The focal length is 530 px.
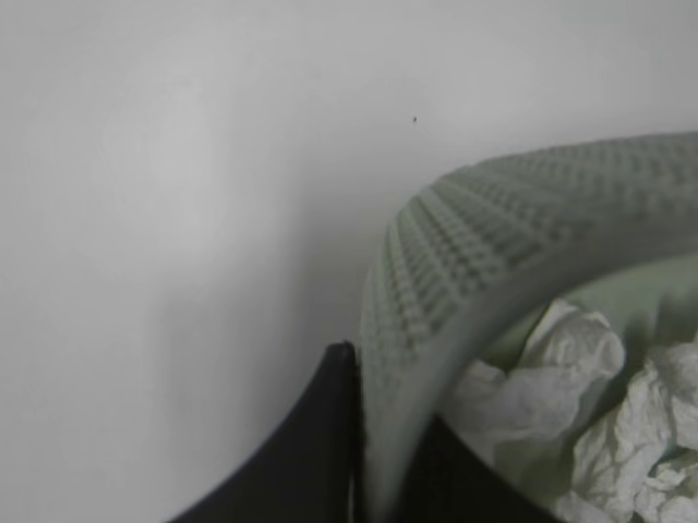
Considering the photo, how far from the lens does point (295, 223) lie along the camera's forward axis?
20.8 cm

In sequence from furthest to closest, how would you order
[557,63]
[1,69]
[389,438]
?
[557,63]
[1,69]
[389,438]

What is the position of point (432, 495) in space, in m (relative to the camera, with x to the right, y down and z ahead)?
(0.010, 0.030, 0.066)

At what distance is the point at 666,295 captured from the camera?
18.8 centimetres

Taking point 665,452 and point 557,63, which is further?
point 557,63

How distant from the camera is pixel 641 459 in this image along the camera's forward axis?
189 mm

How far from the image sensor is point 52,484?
208 millimetres

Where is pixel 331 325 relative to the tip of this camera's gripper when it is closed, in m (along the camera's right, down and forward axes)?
(-0.011, -0.001, 0.095)

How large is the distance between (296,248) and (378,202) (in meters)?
0.038

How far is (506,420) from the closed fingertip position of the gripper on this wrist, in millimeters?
82

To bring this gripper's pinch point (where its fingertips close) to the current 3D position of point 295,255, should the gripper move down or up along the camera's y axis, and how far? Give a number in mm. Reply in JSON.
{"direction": "up", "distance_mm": 29}

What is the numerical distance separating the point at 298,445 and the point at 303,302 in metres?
0.135

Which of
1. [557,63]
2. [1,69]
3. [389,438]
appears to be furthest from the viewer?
[557,63]

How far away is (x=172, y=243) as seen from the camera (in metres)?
0.202

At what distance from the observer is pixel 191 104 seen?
19.7cm

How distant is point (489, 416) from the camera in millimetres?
180

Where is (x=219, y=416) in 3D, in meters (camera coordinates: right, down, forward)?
(-0.053, 0.068, 0.214)

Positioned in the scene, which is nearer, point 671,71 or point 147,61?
point 147,61

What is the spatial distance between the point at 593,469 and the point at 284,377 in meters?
0.118

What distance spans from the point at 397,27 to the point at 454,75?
28mm

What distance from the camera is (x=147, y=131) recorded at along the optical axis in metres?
0.196

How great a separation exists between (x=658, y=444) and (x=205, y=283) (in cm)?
17.4

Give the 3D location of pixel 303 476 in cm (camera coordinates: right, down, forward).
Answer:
(-0.6, 3.0, 7.0)

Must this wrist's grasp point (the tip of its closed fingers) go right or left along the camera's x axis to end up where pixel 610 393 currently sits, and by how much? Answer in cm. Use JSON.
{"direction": "right", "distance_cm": 8.9}

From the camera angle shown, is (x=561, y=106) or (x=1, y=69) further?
(x=561, y=106)

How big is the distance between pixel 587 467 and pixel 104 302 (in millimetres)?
184

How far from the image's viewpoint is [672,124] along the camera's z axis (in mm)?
224
